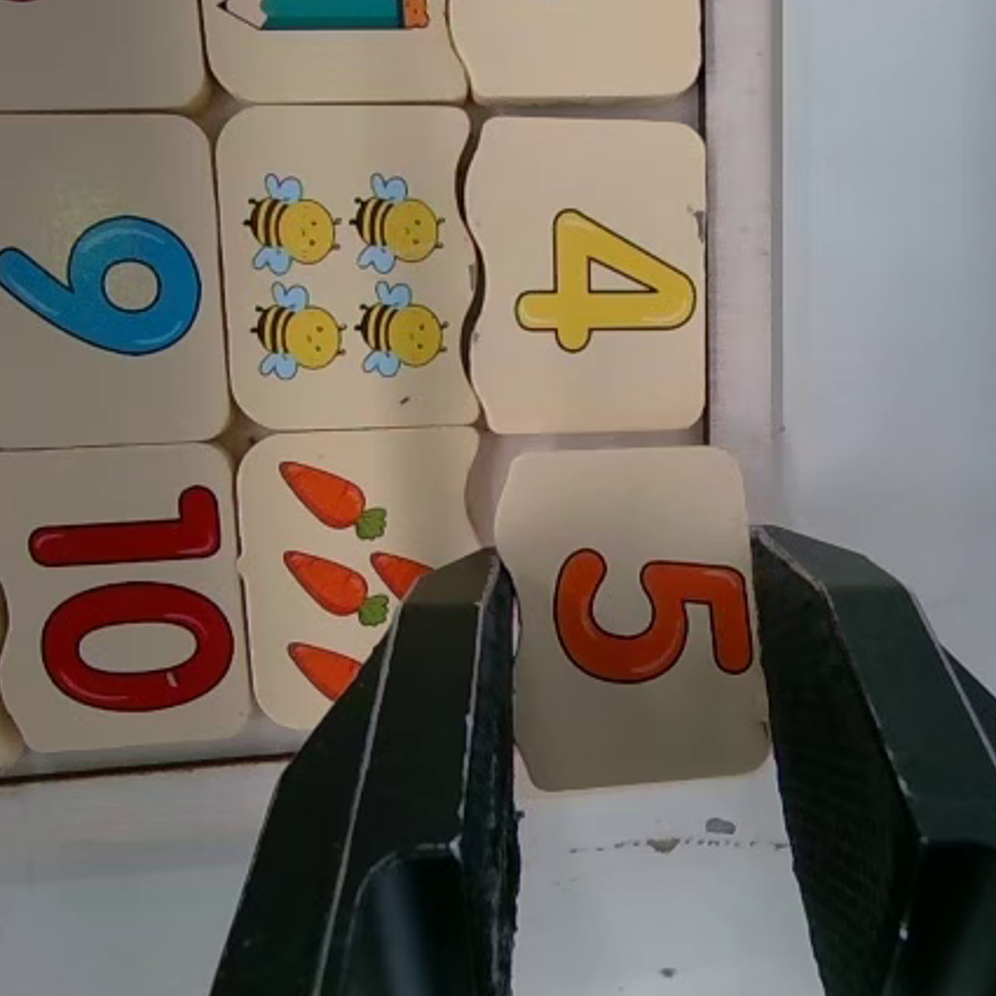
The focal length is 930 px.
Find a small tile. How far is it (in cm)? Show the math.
Pixel: (624, 551)
Edges: (613, 450), (649, 781)
Size in pixels = √((649 - 613)² + (781 - 450)²) = 333 px
Actual size ≈ 3.5 cm
Distance = focal length × actual size / size in pixels = 930 × 3.5 / 333 = 9.8 cm
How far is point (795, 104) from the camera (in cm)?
11.0
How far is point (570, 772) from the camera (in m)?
0.094
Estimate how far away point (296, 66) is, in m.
0.099
